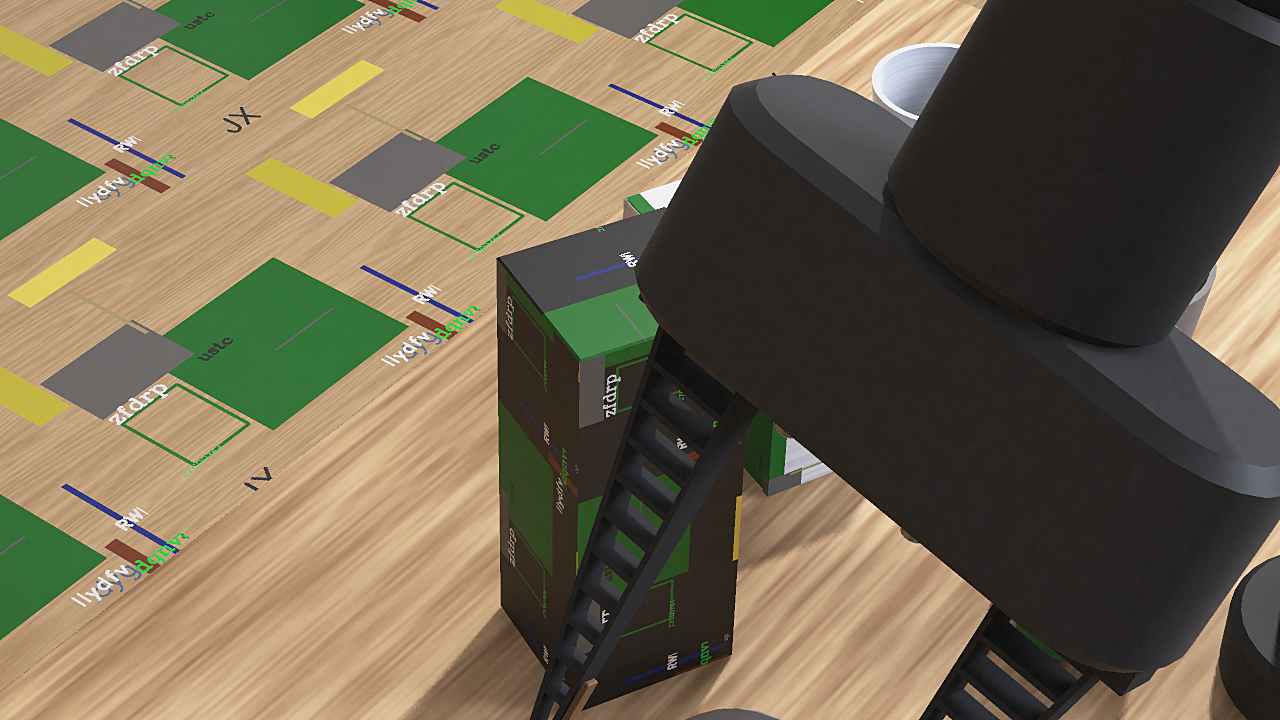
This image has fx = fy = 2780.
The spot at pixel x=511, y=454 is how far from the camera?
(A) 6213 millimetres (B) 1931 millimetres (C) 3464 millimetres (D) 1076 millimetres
D
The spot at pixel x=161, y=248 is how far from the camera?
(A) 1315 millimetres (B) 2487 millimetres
B
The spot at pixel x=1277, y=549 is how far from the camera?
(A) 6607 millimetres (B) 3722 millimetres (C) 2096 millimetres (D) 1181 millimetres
D
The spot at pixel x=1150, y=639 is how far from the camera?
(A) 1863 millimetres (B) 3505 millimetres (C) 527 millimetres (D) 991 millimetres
C
